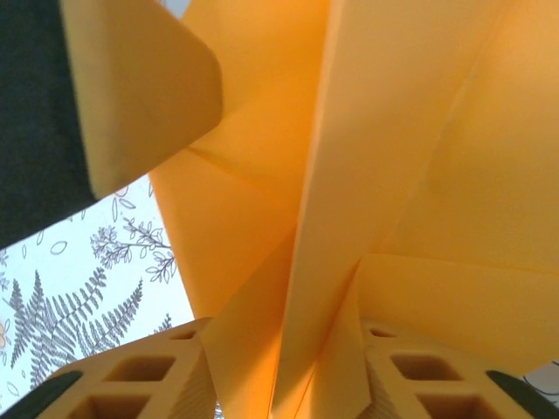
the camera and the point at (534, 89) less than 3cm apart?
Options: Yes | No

No

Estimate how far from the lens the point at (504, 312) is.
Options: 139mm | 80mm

80mm

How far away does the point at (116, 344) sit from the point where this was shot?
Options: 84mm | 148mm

148mm

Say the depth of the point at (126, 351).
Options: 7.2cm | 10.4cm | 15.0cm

7.2cm

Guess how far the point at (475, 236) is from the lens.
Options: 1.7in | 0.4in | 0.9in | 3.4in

3.4in

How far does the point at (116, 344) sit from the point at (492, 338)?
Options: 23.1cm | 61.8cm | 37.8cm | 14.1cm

14.1cm

